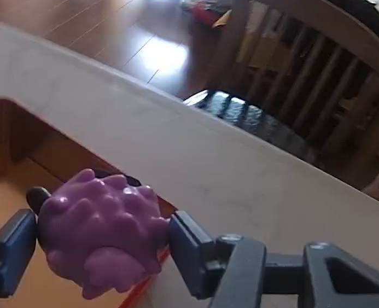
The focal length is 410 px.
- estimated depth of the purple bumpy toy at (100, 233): 122 millimeters.
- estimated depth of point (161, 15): 2430 millimeters.
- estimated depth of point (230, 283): 81 millimeters.
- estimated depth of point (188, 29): 2405 millimeters.
